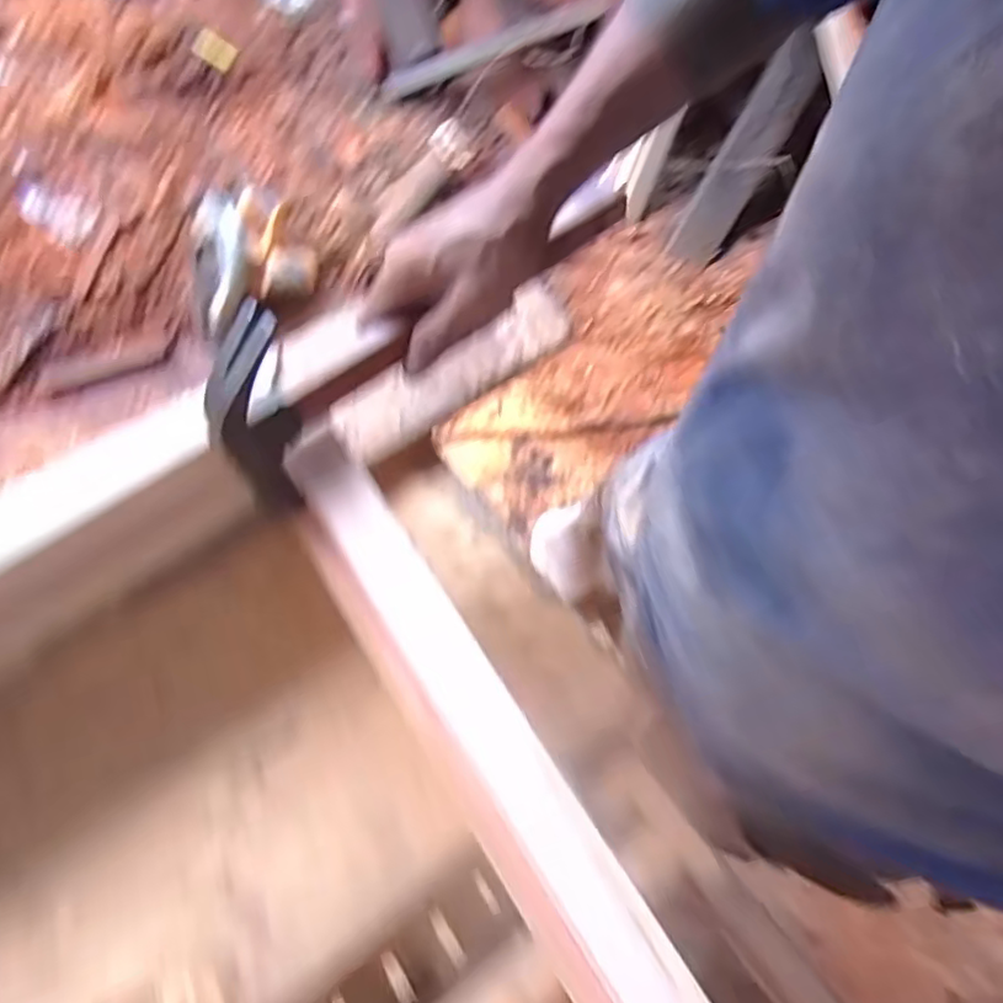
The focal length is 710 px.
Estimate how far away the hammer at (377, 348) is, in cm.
42.9
